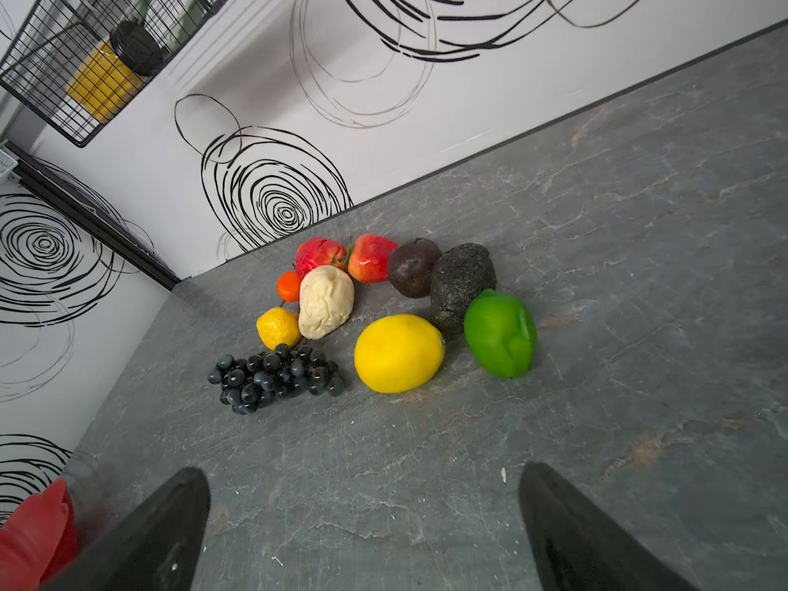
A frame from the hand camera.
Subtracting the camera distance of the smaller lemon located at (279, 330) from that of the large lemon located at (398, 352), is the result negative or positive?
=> Negative
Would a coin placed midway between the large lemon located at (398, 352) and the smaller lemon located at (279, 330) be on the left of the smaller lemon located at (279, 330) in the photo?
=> No
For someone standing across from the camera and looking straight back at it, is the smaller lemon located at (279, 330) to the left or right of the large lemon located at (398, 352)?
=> Right
